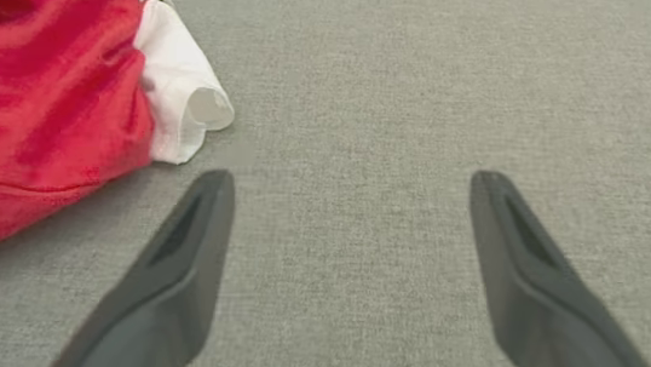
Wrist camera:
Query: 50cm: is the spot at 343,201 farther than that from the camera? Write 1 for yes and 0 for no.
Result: 0
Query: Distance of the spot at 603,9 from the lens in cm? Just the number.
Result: 39.1
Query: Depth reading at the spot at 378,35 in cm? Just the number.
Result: 34.7
